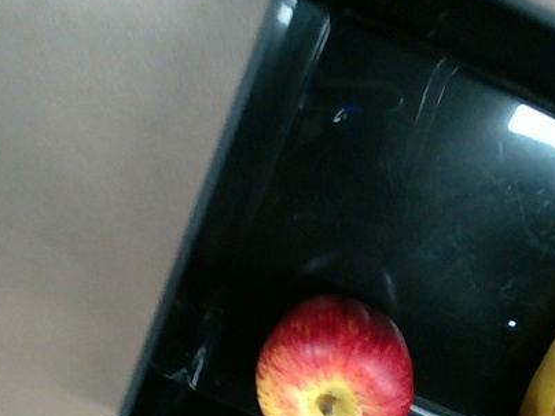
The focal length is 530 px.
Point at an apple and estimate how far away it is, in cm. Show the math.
Pixel: (335, 376)
Edge pixels: (256, 378), (412, 378)
Size in pixels = 412 − 256 = 156 px
Physical size ≈ 7.0 cm
Distance = focal length × physical size ÷ size in pixels = 530 × 7.0 ÷ 156 = 23.8 cm
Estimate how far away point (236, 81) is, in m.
0.26
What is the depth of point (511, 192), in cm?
26.7
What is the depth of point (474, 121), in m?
0.26
